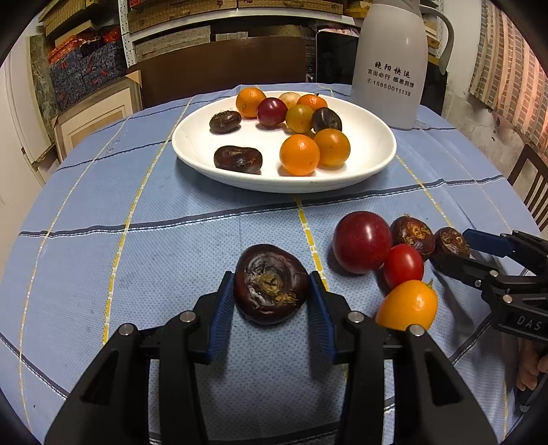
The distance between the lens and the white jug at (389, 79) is 0.241 m.
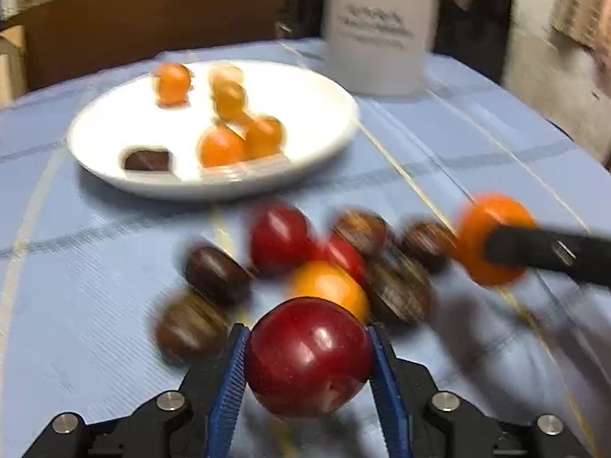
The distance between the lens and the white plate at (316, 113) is 0.336 m.
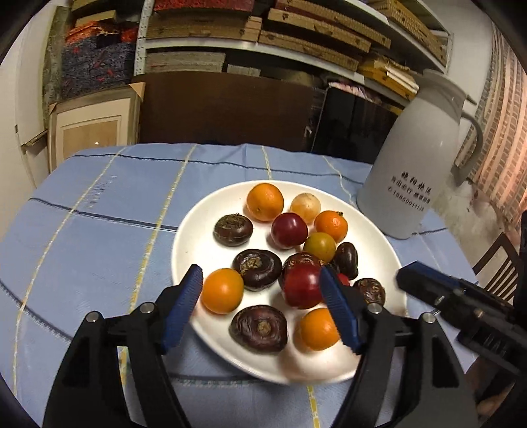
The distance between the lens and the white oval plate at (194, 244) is 0.194 m.
